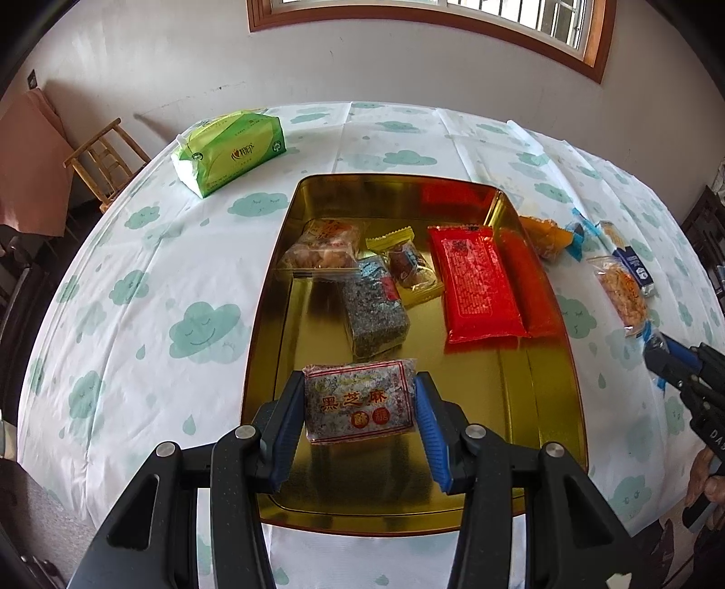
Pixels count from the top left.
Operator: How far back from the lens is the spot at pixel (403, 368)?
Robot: approximately 11.8 cm
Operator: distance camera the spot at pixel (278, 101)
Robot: approximately 94.5 cm
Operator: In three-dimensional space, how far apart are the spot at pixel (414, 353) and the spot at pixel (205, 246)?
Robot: approximately 21.6 cm
